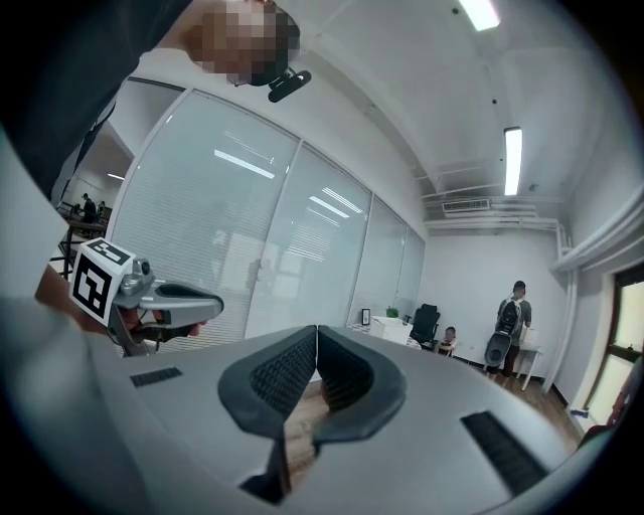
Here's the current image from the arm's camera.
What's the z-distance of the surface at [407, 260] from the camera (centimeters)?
~251 cm.

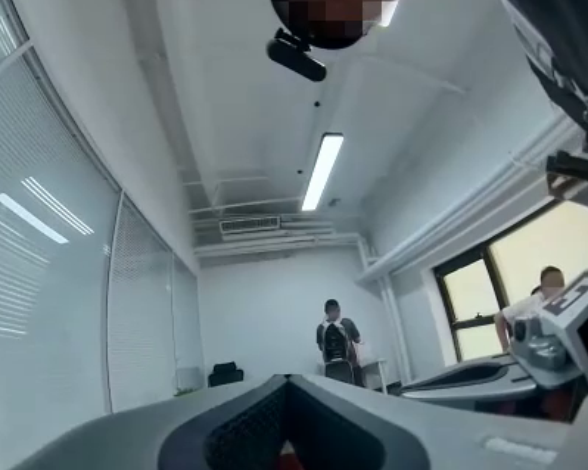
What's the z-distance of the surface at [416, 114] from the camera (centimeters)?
~243 cm.

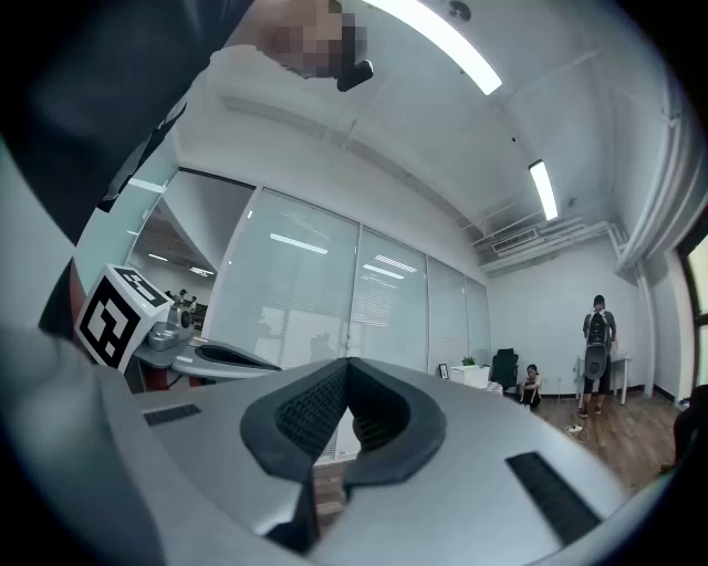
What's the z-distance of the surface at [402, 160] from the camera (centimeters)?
~202 cm.

